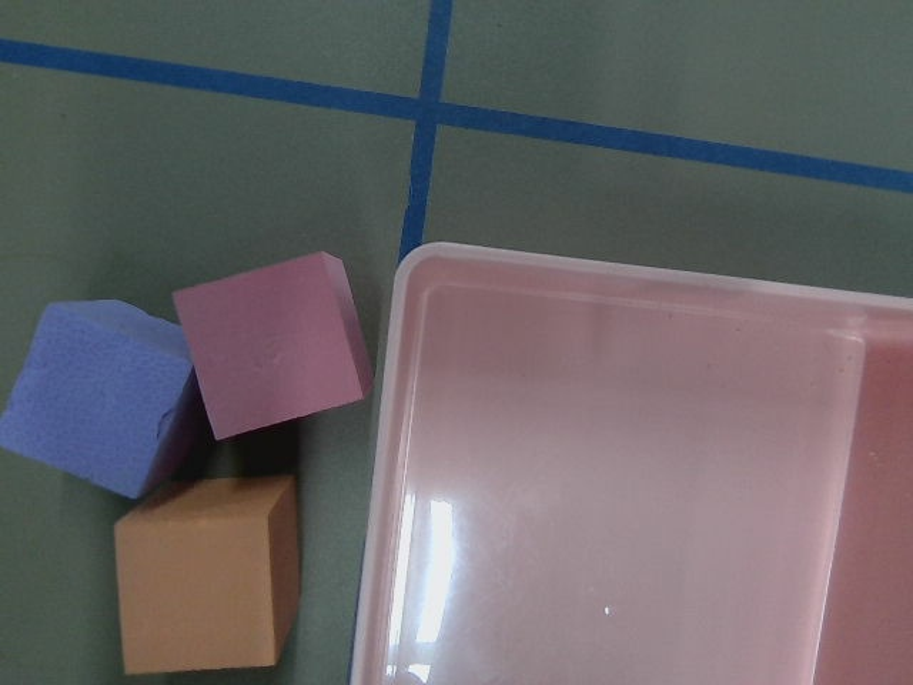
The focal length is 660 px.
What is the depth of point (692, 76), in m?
0.309
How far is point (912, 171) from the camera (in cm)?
31.9
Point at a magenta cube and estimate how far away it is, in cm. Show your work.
Pixel: (274, 331)
Opposite edges: (255, 271), (295, 417)
Apparent span = √((295 - 255)² + (417 - 271)²) = 151 px
Actual span ≈ 5.6 cm
Distance = focal length · actual span / apparent span = 660 · 5.6 / 151 = 24.5 cm
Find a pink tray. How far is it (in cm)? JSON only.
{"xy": [645, 470], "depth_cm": 32.1}
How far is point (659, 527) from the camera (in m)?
0.324
